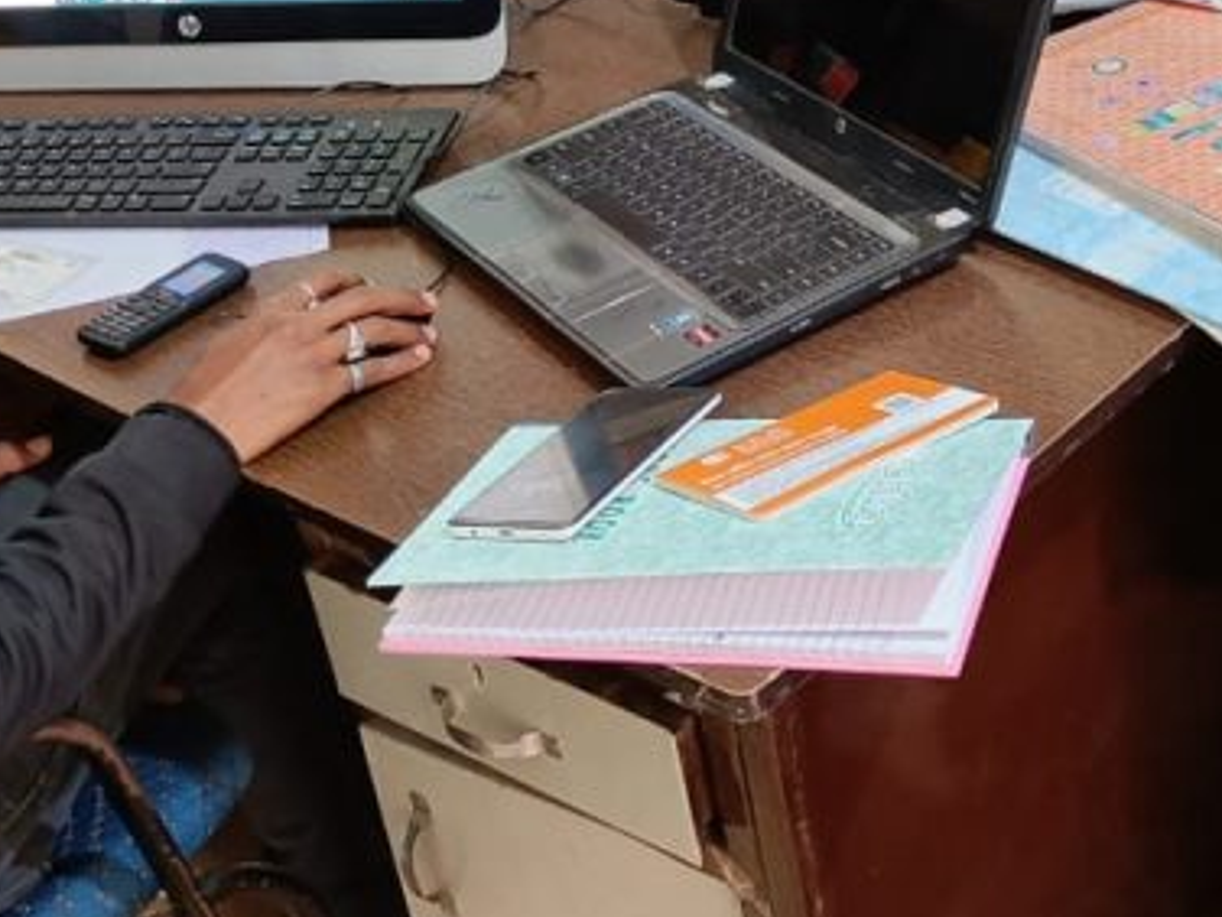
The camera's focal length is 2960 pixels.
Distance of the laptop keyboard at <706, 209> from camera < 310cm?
Yes.
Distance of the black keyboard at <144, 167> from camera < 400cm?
Yes.
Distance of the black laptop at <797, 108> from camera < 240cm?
Yes.
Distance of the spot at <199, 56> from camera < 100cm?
No.
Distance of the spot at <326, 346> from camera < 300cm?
Yes.
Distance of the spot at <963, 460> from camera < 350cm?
Yes.
